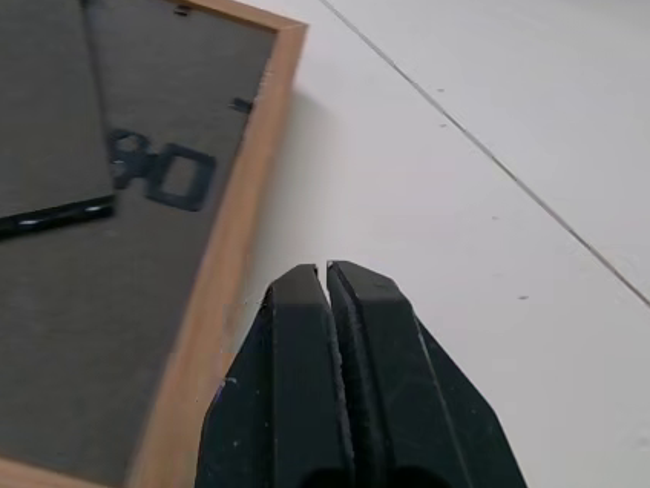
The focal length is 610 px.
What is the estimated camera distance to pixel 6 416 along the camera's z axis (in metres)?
0.109

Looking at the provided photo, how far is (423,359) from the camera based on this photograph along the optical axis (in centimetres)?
7.0

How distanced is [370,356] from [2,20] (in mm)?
164

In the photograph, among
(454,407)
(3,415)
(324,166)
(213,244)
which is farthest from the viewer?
(324,166)

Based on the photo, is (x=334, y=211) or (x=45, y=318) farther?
(x=334, y=211)

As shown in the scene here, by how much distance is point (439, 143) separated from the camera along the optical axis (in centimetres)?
24.0

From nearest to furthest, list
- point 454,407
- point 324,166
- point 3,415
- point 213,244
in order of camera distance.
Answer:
point 454,407 < point 3,415 < point 213,244 < point 324,166

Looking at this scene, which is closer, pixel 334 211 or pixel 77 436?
pixel 77 436

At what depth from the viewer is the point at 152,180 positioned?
0.159 m

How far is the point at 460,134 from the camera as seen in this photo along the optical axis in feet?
0.815

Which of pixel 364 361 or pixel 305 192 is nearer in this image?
pixel 364 361

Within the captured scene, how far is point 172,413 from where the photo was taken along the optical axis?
0.394ft

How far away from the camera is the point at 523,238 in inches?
8.66

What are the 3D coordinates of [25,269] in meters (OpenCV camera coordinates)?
(-0.068, 0.006, 0.131)

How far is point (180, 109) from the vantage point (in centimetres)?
18.1

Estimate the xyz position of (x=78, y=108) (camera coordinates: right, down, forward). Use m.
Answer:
(-0.068, -0.038, 0.160)

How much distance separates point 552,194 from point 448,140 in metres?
0.044

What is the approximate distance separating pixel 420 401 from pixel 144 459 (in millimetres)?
69

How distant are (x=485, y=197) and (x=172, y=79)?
0.391 ft

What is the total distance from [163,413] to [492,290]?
11.9cm

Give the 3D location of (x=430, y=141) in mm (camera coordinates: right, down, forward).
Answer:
(40, -40, 239)

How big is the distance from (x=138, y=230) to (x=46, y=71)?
5.9cm

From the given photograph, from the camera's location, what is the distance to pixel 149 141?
0.551 ft
